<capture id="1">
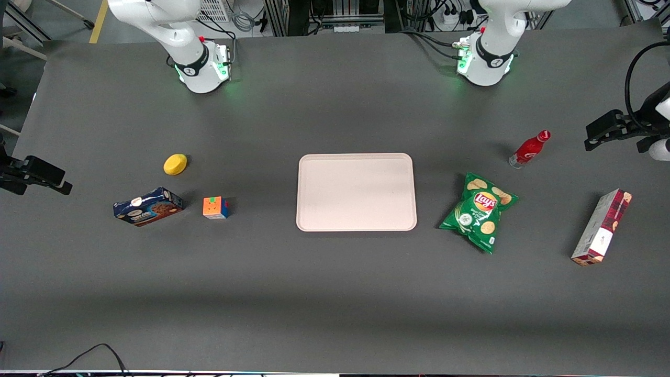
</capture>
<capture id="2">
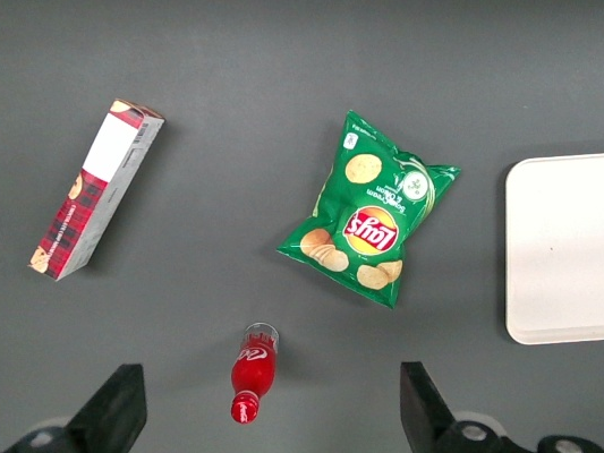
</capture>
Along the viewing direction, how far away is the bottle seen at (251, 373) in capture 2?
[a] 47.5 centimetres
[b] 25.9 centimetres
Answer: [a] 47.5 centimetres
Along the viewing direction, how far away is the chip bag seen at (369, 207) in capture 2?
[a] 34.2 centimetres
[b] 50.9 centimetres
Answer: [b] 50.9 centimetres
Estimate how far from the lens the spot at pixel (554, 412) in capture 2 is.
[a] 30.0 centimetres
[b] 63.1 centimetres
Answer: [b] 63.1 centimetres
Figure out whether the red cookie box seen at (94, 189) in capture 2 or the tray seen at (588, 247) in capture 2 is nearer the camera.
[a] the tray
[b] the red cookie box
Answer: [b] the red cookie box
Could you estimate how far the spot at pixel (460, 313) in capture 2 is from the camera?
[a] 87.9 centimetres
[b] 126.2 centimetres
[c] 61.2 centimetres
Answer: [c] 61.2 centimetres
